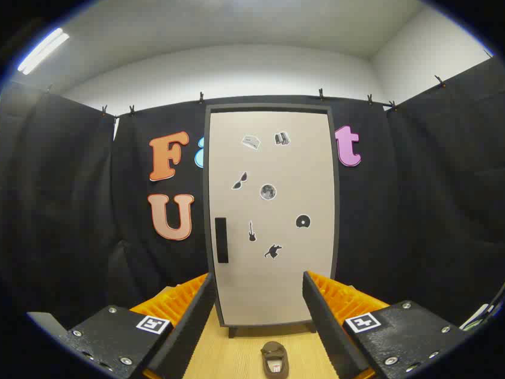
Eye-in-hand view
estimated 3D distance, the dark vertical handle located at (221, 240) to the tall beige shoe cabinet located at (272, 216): 152 mm
